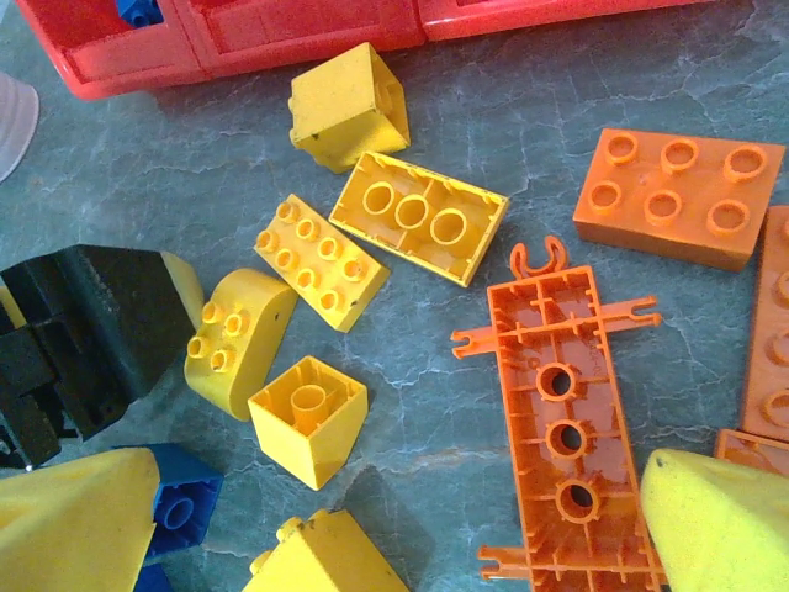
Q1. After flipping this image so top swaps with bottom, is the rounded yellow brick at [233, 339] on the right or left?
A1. left

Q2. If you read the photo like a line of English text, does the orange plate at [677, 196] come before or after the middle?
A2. after

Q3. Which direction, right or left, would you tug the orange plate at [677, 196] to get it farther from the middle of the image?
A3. right

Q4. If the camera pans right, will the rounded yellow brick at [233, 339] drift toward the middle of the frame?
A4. no

